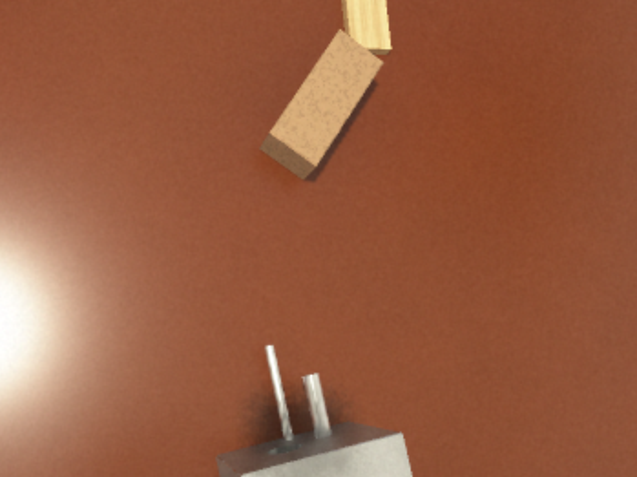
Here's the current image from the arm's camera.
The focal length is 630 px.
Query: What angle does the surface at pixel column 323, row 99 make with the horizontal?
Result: 0 deg
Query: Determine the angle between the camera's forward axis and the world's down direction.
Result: 22 deg
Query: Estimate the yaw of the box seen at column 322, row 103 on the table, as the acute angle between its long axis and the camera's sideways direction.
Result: 58 deg
